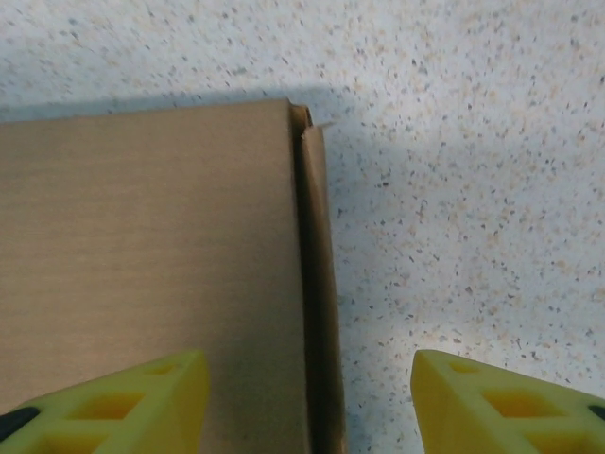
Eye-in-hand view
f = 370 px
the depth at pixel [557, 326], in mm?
171 mm.
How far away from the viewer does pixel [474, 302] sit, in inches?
6.9 in.
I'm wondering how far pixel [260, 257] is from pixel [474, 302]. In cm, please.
11.2 cm.
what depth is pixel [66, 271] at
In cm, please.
12.5 cm.
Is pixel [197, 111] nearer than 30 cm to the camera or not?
Yes.
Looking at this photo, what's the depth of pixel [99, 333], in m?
0.119 m.
